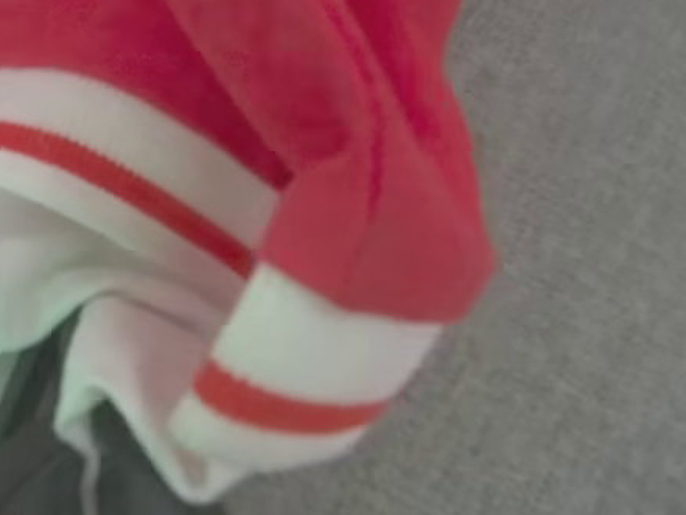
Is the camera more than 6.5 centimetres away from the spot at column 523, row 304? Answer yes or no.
Yes
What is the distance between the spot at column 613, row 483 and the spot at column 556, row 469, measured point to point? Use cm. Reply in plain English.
Roughly 0.9 centimetres.
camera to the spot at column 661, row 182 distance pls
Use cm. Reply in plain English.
Its depth is about 13.2 centimetres.
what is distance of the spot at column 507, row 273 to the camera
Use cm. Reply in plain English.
It's about 12.0 centimetres away.
